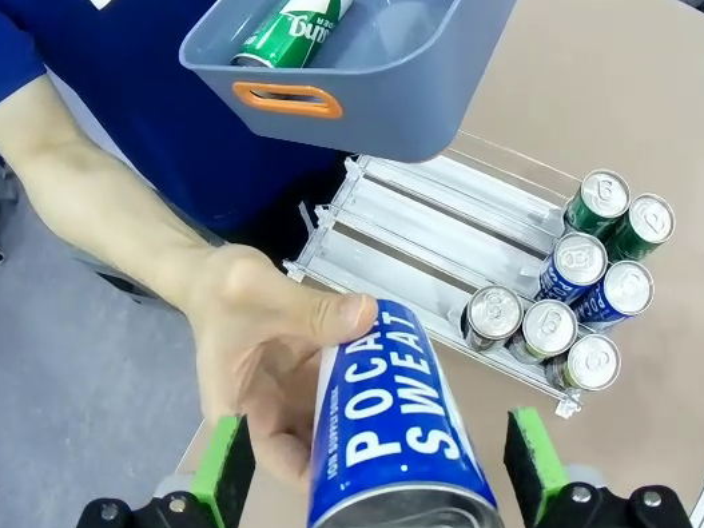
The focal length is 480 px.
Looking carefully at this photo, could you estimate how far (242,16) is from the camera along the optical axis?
0.32 m

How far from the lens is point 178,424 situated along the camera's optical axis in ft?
5.03

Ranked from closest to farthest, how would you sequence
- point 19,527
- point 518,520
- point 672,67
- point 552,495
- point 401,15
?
1. point 552,495
2. point 401,15
3. point 518,520
4. point 672,67
5. point 19,527

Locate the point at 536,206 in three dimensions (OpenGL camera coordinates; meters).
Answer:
(0.229, 0.074, -0.569)

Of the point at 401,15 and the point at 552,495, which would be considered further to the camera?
the point at 401,15

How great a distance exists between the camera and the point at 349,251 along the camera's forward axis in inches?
23.60

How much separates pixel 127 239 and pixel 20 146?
188 millimetres

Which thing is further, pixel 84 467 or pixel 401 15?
pixel 84 467

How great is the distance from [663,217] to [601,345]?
144 mm

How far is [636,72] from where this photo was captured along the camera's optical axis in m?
0.60

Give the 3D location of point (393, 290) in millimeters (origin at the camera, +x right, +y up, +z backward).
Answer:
(49, -32, -573)

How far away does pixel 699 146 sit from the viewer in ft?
1.80

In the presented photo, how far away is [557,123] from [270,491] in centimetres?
60.6

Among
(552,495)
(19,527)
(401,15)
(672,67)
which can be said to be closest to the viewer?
(552,495)

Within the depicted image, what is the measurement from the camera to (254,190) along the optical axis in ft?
2.20

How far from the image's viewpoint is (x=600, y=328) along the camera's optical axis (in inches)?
18.13

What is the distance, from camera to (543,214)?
564 mm

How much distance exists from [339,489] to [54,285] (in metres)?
2.13

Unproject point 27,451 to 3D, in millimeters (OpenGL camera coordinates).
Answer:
(-1407, -769, -1621)

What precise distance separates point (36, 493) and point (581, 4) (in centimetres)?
238.2

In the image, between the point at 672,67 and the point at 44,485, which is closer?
the point at 672,67

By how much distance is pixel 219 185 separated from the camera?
0.63m

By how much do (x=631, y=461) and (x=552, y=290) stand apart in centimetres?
24.0
